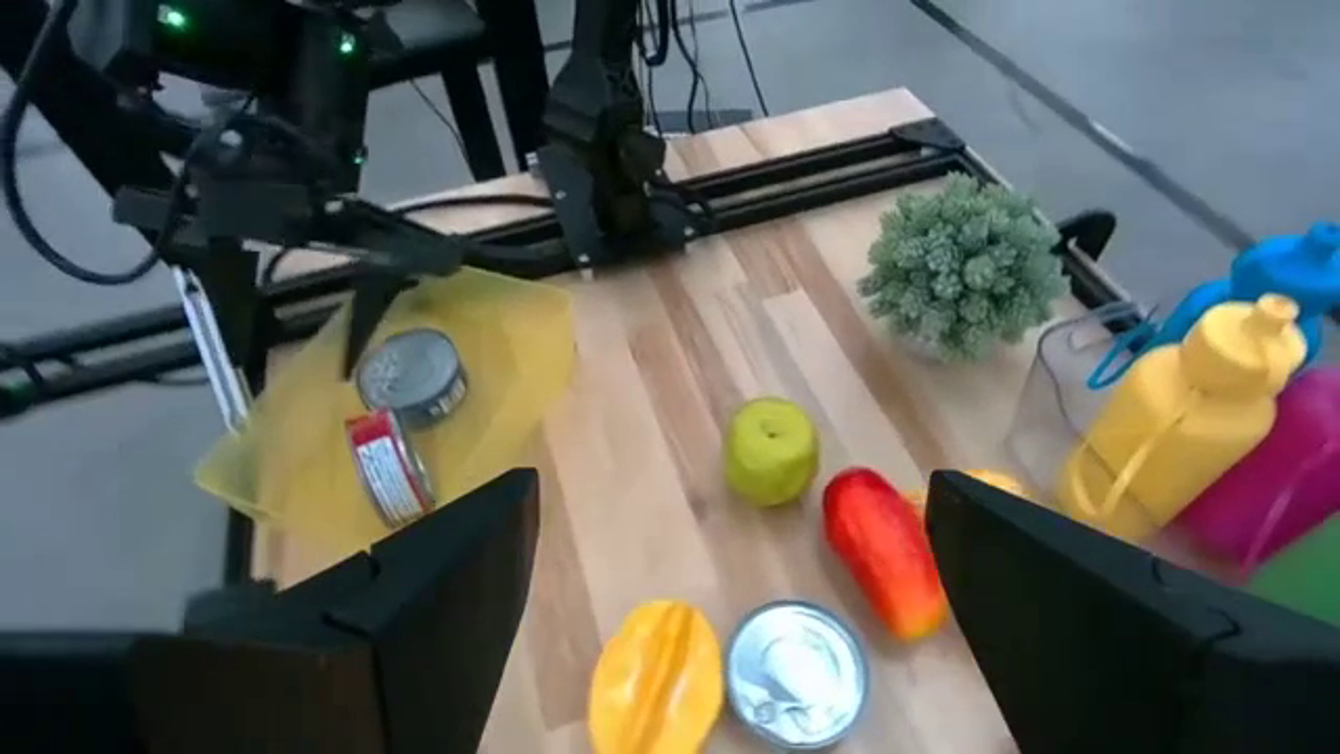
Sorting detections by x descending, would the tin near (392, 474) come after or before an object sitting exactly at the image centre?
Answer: after
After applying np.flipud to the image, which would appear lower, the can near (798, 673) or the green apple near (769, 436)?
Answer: the green apple
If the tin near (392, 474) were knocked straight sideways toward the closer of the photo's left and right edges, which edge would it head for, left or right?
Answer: left
